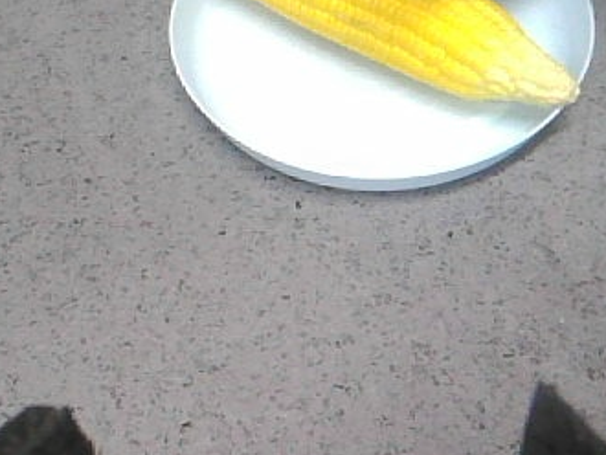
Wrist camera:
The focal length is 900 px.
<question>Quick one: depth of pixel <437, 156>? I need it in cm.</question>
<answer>Its depth is about 36.6cm.</answer>
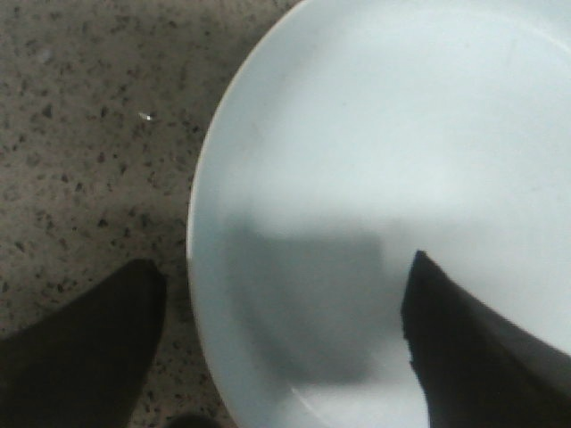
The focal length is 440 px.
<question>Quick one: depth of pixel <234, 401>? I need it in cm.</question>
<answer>Its depth is about 11.8cm.</answer>
